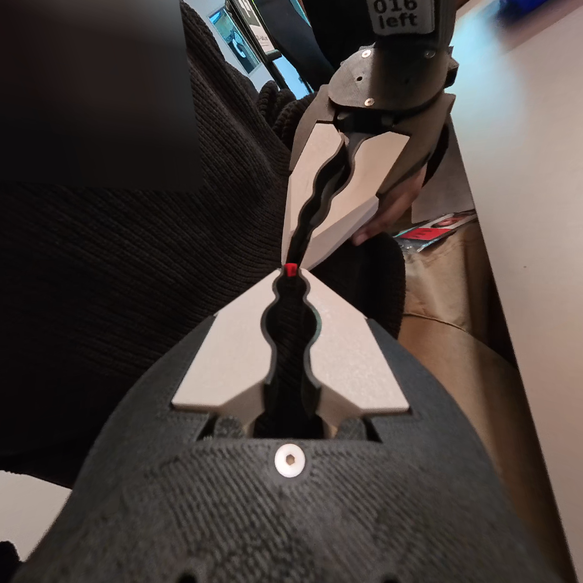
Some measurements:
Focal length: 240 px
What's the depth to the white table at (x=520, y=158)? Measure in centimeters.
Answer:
20.4 centimetres
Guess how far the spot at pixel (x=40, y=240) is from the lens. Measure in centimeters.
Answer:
12.7 centimetres
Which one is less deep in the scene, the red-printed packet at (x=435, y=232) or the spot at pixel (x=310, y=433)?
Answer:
the spot at pixel (x=310, y=433)
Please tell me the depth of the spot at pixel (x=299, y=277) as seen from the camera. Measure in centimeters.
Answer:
12.4 centimetres
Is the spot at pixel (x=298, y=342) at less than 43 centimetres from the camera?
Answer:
yes
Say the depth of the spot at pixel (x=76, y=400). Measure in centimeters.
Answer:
14.8 centimetres
